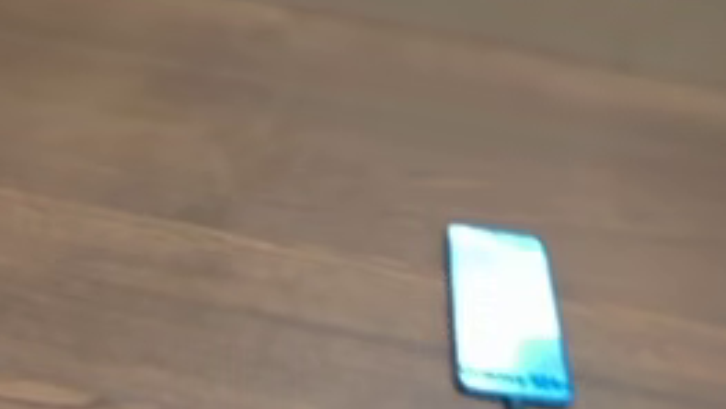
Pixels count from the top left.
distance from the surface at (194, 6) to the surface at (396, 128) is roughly 0.26 m
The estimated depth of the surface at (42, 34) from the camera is 0.81 m.
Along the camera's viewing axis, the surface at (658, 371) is 0.63 m out.
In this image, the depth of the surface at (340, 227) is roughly 0.68 m.
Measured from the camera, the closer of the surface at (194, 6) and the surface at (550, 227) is the surface at (550, 227).
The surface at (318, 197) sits 0.70 m from the camera.
